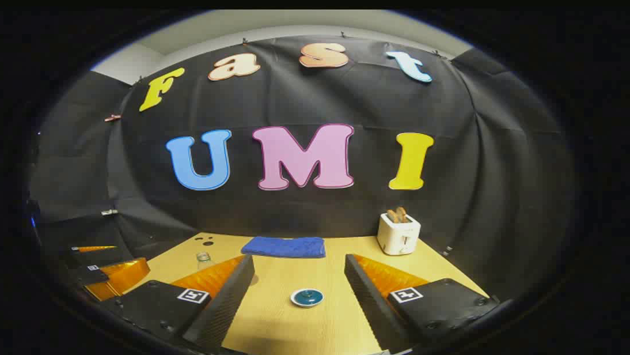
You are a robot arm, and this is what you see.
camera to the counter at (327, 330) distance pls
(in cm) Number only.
26.2

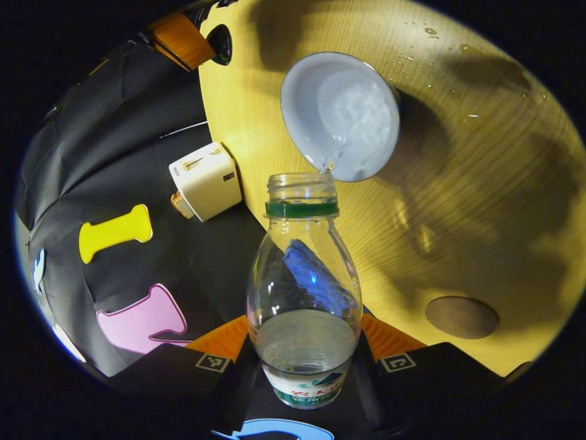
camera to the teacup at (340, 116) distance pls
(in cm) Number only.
10.7

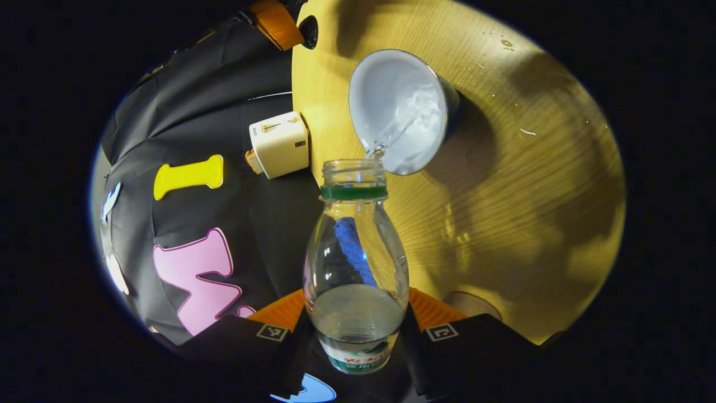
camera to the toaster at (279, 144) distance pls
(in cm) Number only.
42.3

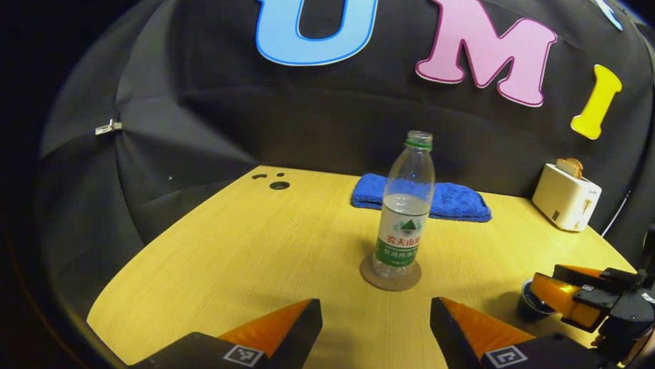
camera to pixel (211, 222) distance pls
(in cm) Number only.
44.4

